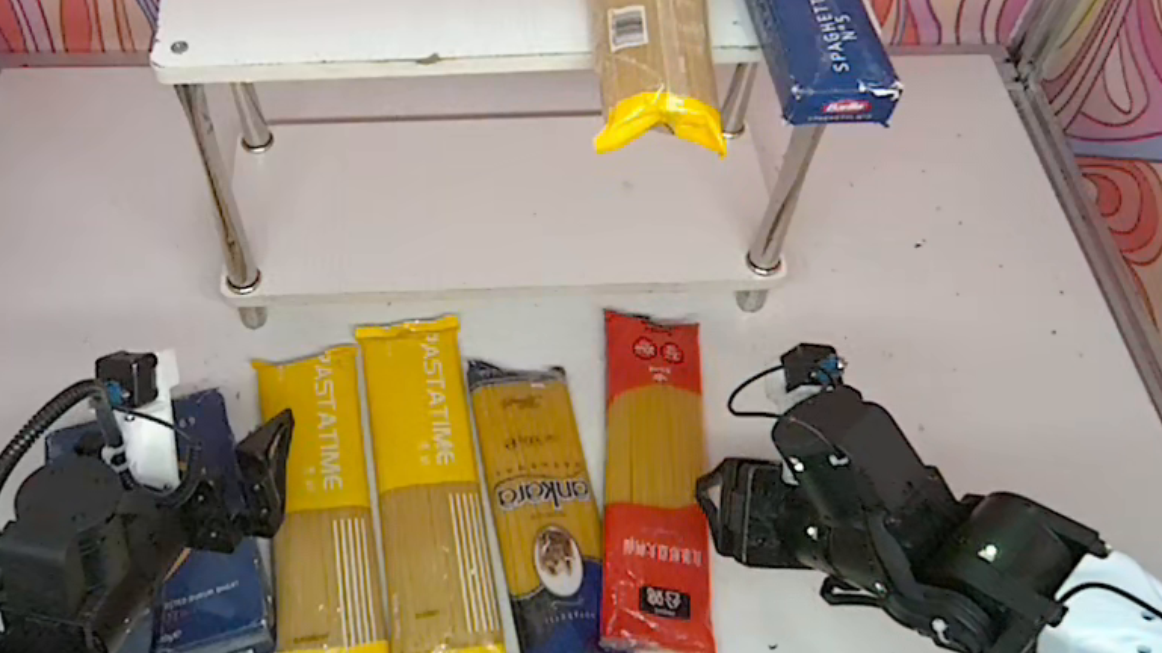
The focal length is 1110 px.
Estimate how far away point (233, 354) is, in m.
0.999
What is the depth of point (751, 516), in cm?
72.8
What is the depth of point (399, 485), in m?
0.889
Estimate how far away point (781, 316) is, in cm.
102.4
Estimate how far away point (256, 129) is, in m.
1.055
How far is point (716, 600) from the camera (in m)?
0.868
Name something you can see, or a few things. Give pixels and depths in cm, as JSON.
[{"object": "blue Barilla spaghetti bag", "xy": [837, 80], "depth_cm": 68.9}, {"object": "clear blue Ankara spaghetti bag", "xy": [574, 635], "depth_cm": 81.8}]
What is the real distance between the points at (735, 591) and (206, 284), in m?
0.502
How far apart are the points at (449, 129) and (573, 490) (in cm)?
36.4
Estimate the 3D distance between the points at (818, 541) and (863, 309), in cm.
39.3
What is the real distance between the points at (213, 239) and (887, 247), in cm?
64.2
